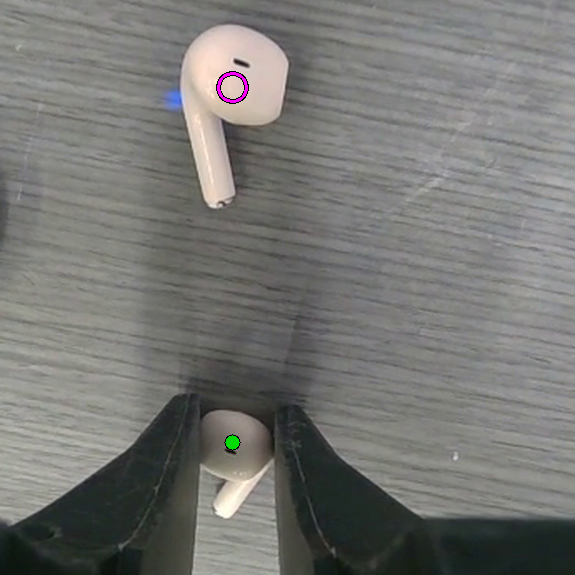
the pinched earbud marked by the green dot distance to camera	6 in
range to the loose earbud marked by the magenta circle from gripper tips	3 in
